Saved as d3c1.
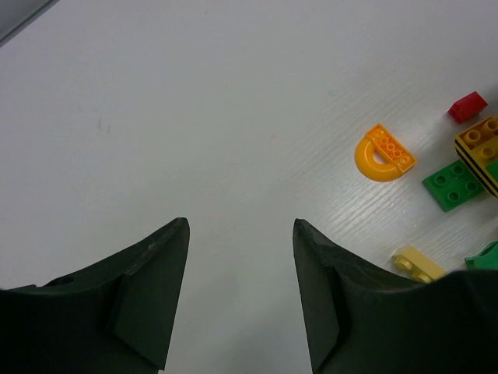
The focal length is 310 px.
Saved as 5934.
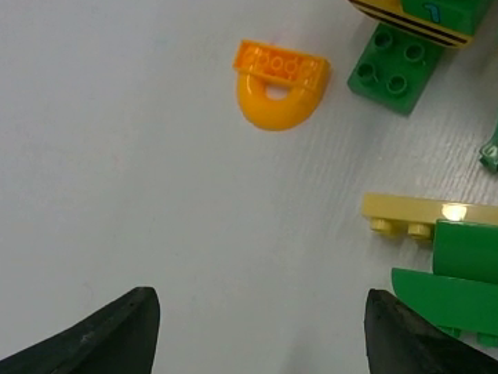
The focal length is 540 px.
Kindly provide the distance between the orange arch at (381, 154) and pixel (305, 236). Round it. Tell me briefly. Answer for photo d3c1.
Straight-line distance, the orange arch at (381, 154) to pixel (305, 236): 19 cm.
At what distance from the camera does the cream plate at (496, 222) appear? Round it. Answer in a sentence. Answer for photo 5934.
The distance between the lens and the cream plate at (496, 222) is 20 cm.
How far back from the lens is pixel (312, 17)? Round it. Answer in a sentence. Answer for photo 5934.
Pixel (312, 17) appears at a camera distance of 28 cm.
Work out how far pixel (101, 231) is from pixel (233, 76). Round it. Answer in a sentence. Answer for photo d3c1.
The real-world distance between pixel (101, 231) and pixel (233, 76) is approximately 22 cm.
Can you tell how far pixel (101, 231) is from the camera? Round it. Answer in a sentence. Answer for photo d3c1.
From the lens, pixel (101, 231) is about 32 cm away.
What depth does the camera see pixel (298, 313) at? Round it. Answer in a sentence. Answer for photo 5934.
Measured from the camera, pixel (298, 313) is 25 cm away.
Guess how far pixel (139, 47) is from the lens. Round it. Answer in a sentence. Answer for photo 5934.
The scene depth at pixel (139, 47) is 32 cm.
